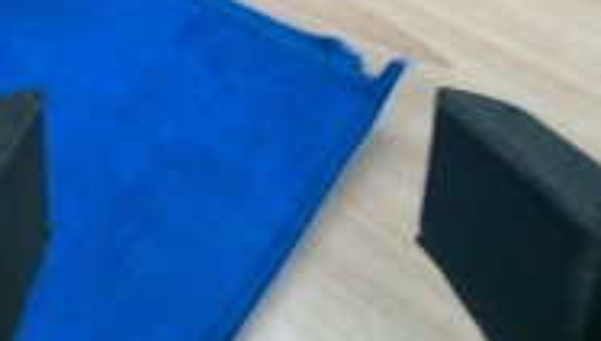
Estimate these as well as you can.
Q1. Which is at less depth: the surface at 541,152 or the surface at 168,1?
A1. Looks like the surface at 541,152.

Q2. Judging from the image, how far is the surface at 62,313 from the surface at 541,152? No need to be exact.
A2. About 5 inches.

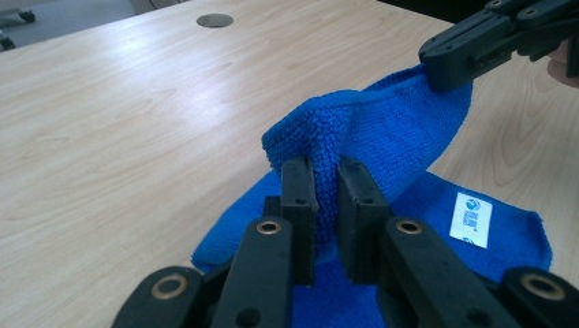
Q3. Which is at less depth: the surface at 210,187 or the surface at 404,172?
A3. Looks like the surface at 404,172.

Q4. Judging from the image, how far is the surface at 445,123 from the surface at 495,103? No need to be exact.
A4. About 7 inches.

